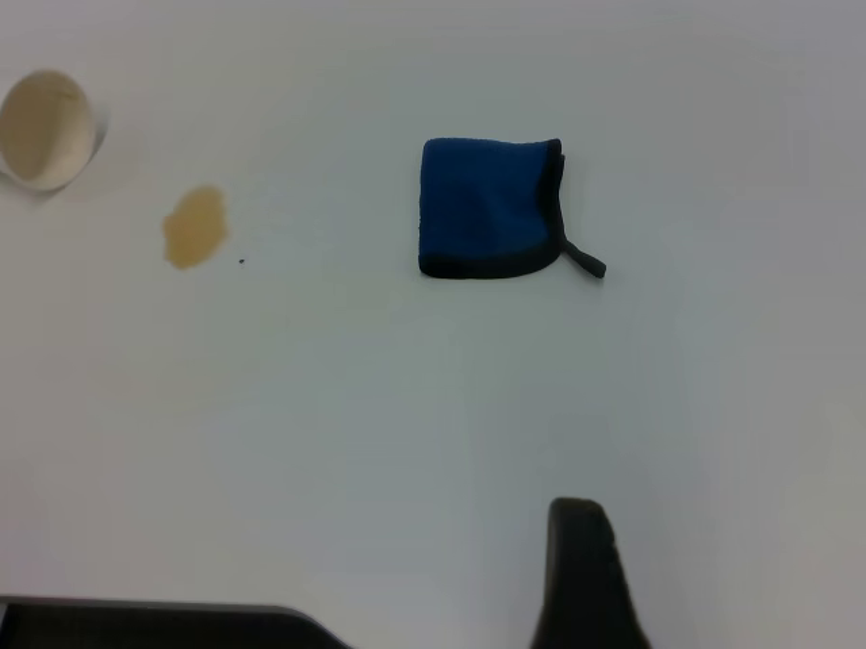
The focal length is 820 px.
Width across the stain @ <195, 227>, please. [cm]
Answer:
4.8 centimeters
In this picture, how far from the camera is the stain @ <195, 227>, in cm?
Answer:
61.7 centimeters
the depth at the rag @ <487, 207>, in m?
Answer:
0.600 meters
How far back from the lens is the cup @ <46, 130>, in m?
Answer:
0.641 meters
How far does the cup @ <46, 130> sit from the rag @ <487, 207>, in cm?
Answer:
34.6 centimeters
